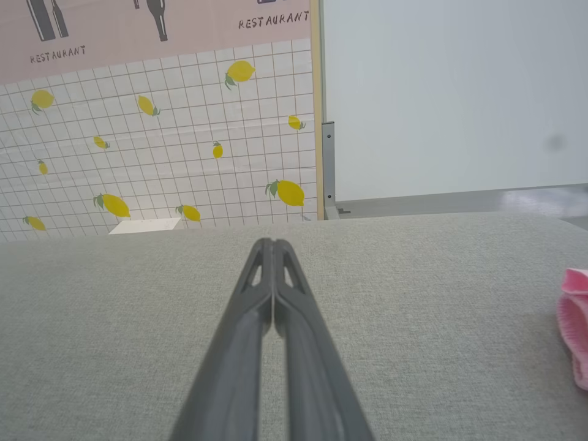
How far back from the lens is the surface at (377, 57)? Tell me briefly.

From where the picture was taken, the surface at (377, 57) is about 90.1 cm away.

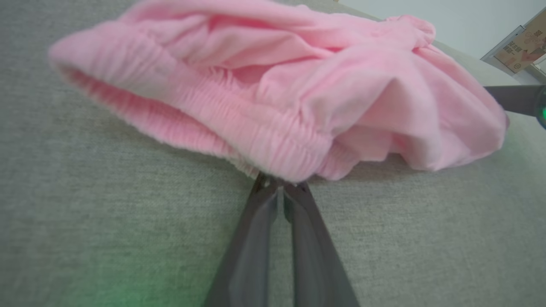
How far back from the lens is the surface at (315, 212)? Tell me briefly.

From where the picture was taken, the surface at (315, 212) is about 7.1 cm away.

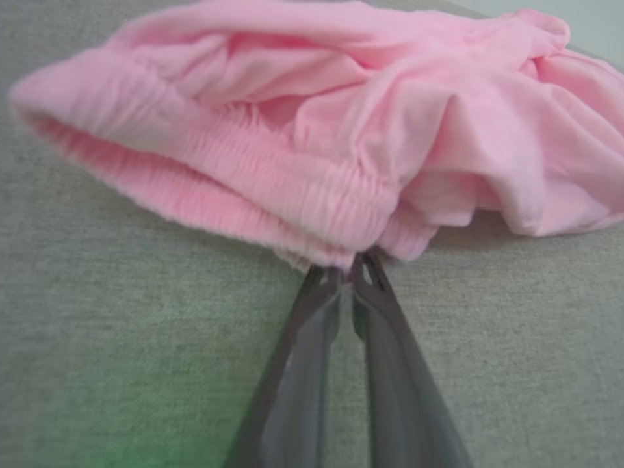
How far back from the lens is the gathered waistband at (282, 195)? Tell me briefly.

From where the picture was taken, the gathered waistband at (282, 195) is about 8.4 cm away.

